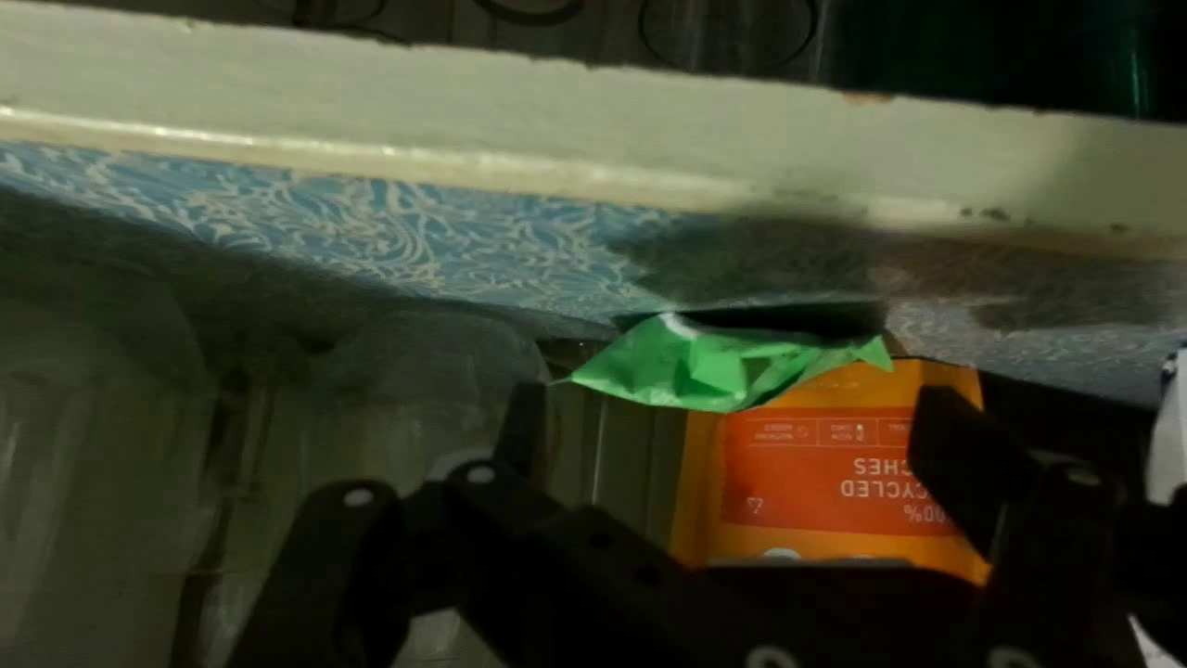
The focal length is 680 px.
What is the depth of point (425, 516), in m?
0.112
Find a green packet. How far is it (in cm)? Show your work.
Position in the image: (678, 365)
Opposite edges: (727, 412), (735, 330)
Size in the image = √((735 − 727)² + (412 − 330)²) = 82 px
Actual size ≈ 2.4 cm
Distance = focal length × actual size ÷ size in the image = 680 × 2.4 ÷ 82 = 19.9 cm
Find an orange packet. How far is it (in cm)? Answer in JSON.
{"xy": [801, 490], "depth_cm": 24.6}
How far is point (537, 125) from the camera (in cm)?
11.7
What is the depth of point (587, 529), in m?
0.093
